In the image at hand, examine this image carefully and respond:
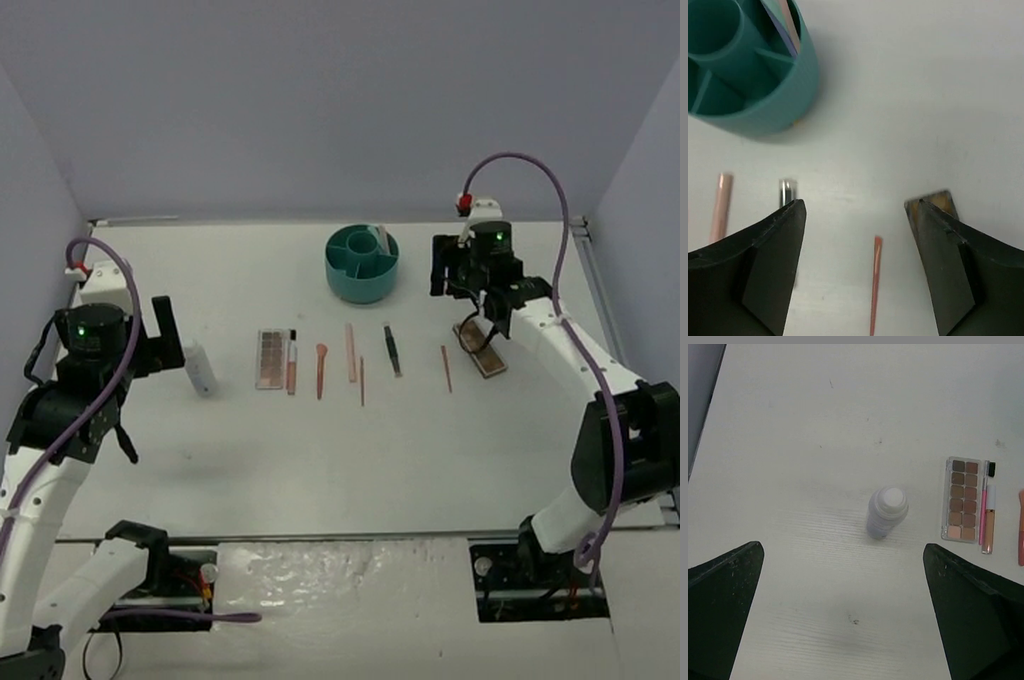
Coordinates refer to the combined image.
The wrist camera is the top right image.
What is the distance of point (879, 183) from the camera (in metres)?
0.319

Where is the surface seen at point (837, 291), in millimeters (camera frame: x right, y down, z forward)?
(-20, 136, 308)

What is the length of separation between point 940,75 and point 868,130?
107 millimetres

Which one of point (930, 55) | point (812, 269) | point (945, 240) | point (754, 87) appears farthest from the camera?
point (930, 55)

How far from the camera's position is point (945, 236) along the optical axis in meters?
0.096

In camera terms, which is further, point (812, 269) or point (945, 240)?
point (812, 269)

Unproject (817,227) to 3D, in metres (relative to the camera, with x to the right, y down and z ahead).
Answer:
(-0.043, 0.068, 0.319)

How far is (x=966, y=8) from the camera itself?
33.8 cm

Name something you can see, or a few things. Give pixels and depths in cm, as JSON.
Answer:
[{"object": "round teal divided cup", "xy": [734, 67], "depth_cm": 24.8}, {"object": "orange stick", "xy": [876, 282], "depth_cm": 30.5}]

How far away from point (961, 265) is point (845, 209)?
242mm

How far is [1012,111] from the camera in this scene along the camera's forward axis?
317 millimetres

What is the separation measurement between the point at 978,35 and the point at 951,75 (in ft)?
0.197

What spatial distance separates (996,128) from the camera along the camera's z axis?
31.6cm

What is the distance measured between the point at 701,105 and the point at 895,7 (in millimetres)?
255

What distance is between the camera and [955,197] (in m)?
0.310

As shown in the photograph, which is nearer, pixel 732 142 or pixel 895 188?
pixel 895 188

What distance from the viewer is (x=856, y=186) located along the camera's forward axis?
32.1 cm

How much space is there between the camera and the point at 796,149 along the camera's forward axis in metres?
0.333
